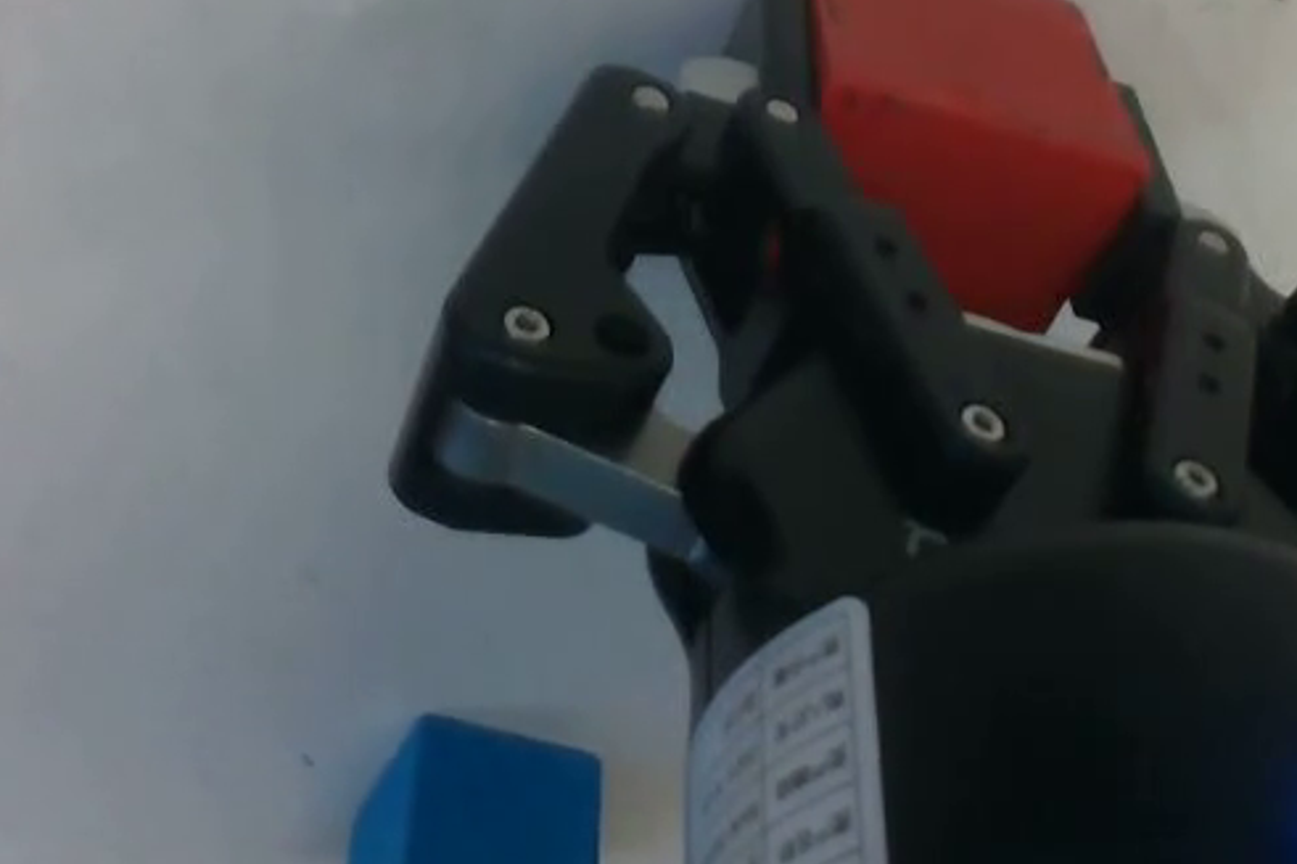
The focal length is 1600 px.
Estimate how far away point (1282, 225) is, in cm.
31.7
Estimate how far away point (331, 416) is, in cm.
33.3
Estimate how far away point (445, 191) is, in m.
0.298
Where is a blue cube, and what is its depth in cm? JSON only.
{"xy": [482, 820], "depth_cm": 38.6}
